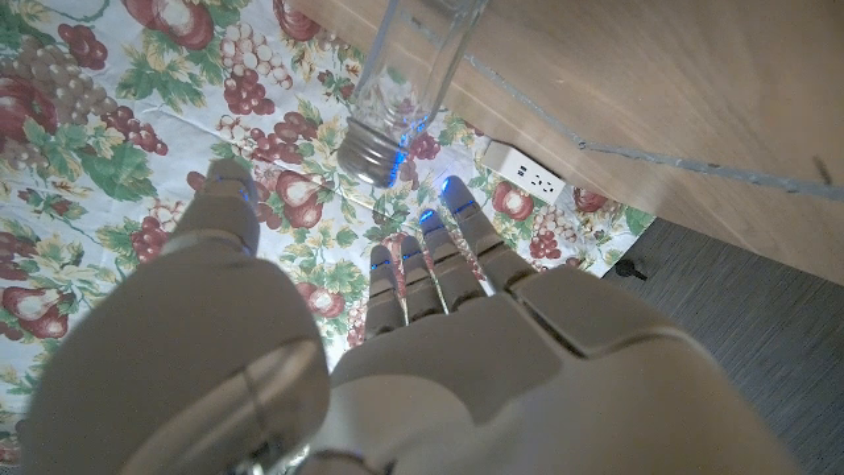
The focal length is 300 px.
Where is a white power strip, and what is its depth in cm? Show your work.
Pixel: (505, 160)
Endpoints: (488, 150), (559, 193)
Size in the image = √((559 − 488)² + (193 − 150)²) = 83 px
Physical size ≈ 14.7 cm
Depth = focal length × physical size / size in the image = 300 × 14.7 / 83 = 53.1 cm
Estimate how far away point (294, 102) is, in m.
0.434
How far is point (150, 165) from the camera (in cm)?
41.7
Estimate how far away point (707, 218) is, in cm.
28.2
